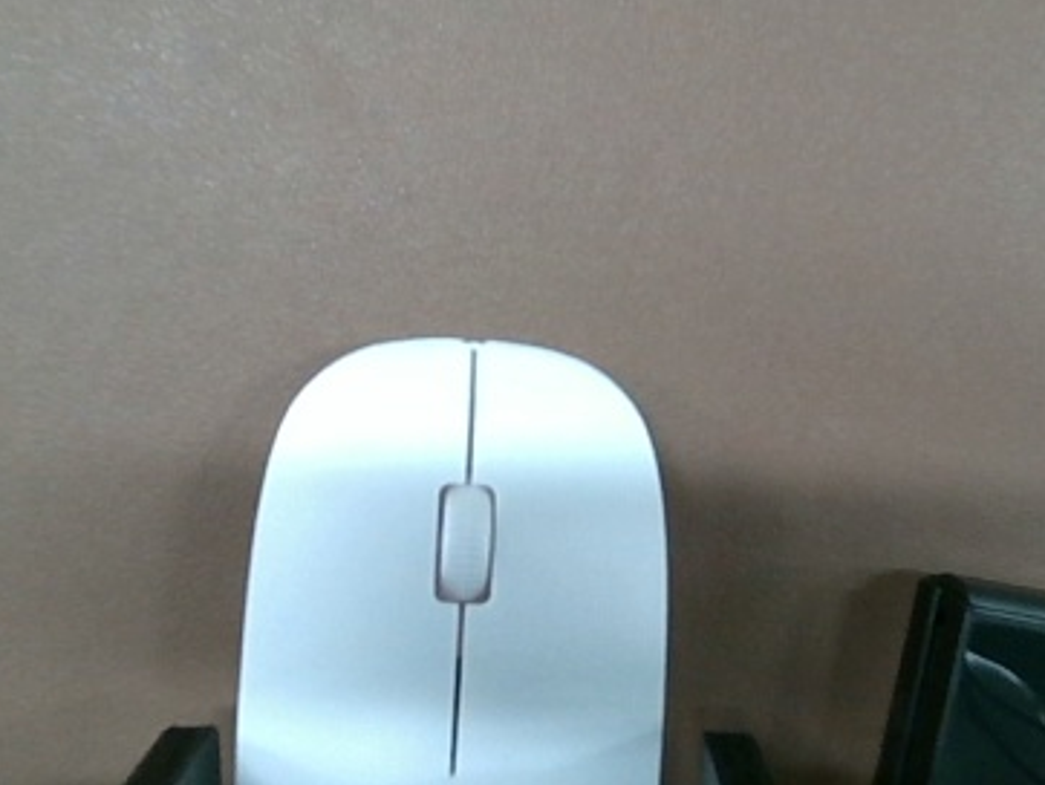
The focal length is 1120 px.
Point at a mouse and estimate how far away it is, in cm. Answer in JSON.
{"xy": [451, 662], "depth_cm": 15.0}
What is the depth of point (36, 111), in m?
0.165
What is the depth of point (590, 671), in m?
0.152
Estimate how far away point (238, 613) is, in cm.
17.1
